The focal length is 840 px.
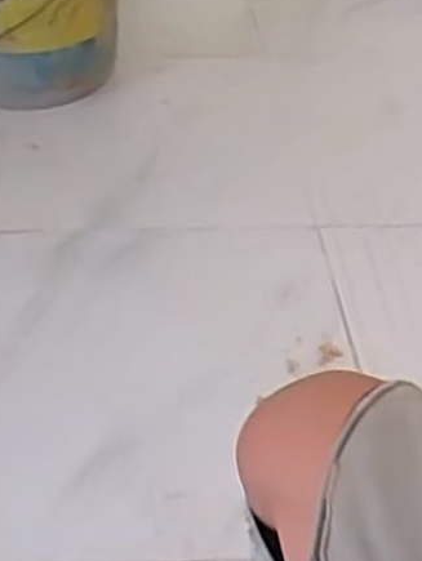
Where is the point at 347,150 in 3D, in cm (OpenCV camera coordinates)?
(18.2, -17.3, 111.7)

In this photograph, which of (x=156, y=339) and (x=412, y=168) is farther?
(x=412, y=168)

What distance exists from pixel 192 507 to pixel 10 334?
25.9 cm

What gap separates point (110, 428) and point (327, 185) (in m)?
0.44

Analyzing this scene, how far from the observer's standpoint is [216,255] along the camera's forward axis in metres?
0.94

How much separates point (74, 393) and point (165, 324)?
0.13 metres

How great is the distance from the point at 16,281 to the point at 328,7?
783mm

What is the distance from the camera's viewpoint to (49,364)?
0.82 m

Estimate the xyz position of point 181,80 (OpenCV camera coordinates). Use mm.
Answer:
(-40, -273, 1131)

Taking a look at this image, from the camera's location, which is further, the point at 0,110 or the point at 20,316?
the point at 0,110

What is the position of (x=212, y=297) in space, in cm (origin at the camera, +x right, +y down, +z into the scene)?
(0.1, 1.7, 89.8)

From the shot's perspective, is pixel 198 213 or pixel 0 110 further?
pixel 0 110

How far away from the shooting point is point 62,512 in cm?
71.7

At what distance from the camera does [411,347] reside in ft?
2.85

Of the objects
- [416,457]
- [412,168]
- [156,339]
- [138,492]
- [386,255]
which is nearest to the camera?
[416,457]

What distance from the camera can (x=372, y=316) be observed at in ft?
2.93

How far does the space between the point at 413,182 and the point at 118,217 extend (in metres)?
0.38

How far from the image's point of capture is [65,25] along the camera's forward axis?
1012mm

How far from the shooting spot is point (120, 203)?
38.49 inches

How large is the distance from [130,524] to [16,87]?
0.61 meters

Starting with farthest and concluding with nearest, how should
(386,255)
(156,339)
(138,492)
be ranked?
(386,255) → (156,339) → (138,492)

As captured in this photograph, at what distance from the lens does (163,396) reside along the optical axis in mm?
804

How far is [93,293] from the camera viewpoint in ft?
2.93
